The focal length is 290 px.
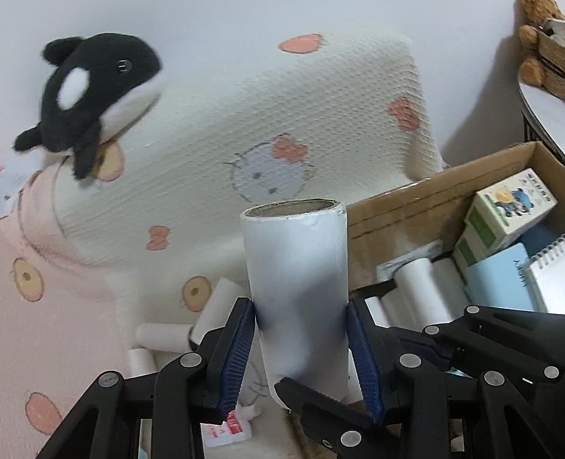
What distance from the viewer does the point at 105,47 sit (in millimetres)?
212

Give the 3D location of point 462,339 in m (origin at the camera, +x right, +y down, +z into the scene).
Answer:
(0.079, 0.049, 0.103)

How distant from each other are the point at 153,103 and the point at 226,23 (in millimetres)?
144

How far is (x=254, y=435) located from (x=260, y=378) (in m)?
0.081

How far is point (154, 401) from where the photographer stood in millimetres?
62

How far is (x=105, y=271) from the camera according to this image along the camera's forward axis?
40.9 cm

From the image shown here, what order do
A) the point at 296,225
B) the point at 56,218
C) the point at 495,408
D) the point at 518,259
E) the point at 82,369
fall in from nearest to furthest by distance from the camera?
the point at 495,408, the point at 296,225, the point at 518,259, the point at 56,218, the point at 82,369

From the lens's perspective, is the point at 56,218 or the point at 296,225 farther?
the point at 56,218

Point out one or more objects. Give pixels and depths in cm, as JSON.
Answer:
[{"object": "cardboard box", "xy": [428, 206], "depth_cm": 22.1}, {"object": "upright cardboard tube", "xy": [295, 286], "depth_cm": 10.6}]

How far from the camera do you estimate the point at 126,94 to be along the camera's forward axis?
23.7cm

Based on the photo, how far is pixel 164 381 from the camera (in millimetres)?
70

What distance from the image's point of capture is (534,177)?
0.196 m

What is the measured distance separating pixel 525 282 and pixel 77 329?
1.944 ft

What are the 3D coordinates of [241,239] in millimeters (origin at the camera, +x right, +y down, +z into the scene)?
(-64, 16, 451)

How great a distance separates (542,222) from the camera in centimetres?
19.4

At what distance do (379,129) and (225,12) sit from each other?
0.260 metres

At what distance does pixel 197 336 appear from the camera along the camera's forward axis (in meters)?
0.353
